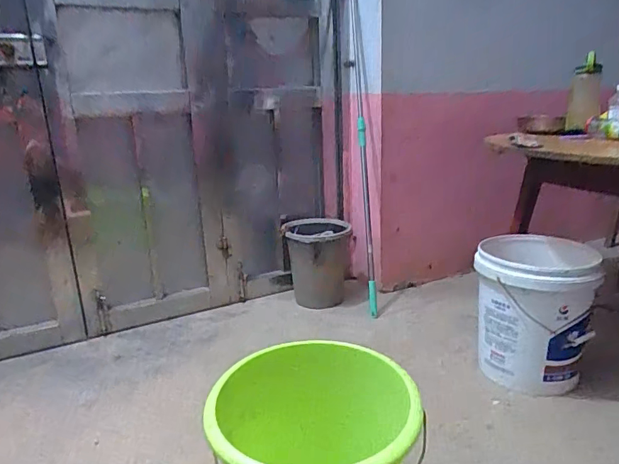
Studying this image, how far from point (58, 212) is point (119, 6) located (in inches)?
25.90

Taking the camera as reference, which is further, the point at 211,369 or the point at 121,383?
the point at 211,369

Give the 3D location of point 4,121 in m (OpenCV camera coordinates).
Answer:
(-0.828, -0.302, 1.250)

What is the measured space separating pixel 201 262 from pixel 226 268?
102 millimetres

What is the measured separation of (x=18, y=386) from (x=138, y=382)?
32.1cm

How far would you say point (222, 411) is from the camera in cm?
86.4

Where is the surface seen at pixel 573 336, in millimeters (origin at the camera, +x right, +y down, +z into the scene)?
(690, 274, 1212)

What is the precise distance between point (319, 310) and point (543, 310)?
2.584ft

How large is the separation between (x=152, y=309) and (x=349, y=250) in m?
0.722

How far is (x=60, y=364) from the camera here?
53.66 inches

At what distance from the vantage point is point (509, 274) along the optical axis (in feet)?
4.025

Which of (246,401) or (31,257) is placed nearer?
(246,401)

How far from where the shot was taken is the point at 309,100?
1.770 meters

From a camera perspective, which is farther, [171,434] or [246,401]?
[171,434]

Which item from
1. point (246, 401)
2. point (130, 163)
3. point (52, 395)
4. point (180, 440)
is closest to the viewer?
point (246, 401)

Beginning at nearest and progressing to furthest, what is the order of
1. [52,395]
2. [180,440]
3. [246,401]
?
[246,401], [180,440], [52,395]

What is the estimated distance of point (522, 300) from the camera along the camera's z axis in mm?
1220

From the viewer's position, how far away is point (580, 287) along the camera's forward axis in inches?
45.61

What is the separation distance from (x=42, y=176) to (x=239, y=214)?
2.140ft

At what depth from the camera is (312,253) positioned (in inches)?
66.95

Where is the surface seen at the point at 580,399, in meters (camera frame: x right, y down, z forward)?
(0.713, 0.442, 1.220)

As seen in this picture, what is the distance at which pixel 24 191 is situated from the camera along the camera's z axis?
1400 mm

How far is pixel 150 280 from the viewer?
1.588m
